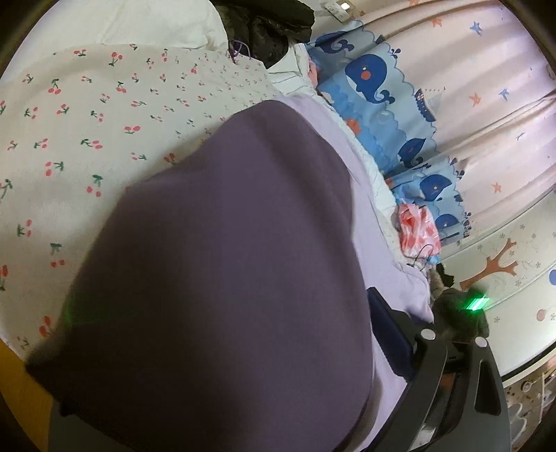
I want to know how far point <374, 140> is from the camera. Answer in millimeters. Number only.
1047
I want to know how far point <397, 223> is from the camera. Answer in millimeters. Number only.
961
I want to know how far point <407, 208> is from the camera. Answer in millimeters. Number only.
935
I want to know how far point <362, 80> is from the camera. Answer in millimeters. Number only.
826
